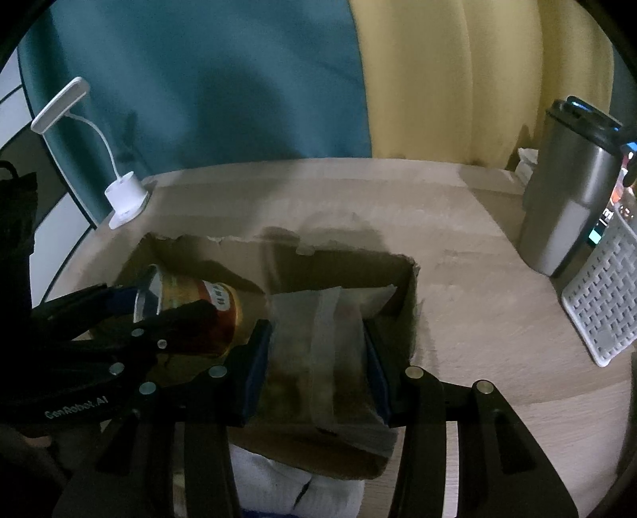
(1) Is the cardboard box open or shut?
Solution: Open
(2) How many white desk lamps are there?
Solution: Just one
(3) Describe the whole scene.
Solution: A black robot gripper reaches over a pale wooden table towards a cardboard box holding a can and a clear plastic packet. A small white lamp stands on the left, and a metallic tumbler with a dark lid and a white perforated basket are on the right. Blue and yellow curtains hang behind the table.
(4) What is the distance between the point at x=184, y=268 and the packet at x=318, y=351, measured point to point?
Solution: 19.2 cm
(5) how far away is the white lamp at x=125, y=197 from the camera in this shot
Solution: 38.4 cm
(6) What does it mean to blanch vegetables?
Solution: Boil them briefly, then cool in ice water
